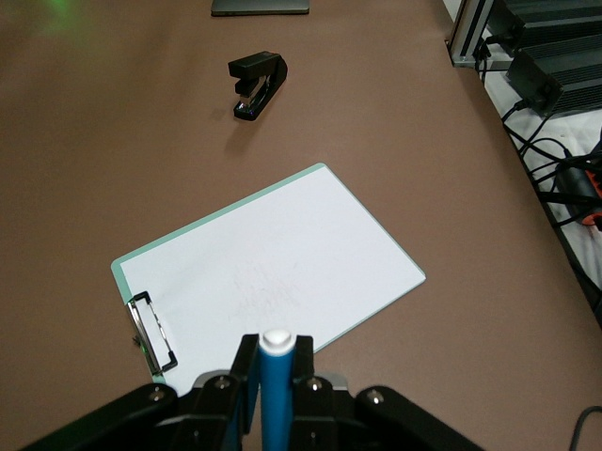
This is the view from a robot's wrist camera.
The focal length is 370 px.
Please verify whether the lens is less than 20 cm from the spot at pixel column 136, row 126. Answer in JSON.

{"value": false}

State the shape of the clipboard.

Rectangular with rounded corners

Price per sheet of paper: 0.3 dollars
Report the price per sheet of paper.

0.3 dollars

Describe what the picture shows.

A black robot gripper holds a blue marker over a brown table with a clipboard of white paper and a black stapler, while black electronic boxes and cables sit off to the right.

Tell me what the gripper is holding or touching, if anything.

The gripper is holding a blue marker with a white end.

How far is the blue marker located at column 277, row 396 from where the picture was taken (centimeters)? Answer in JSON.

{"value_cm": 14.1}

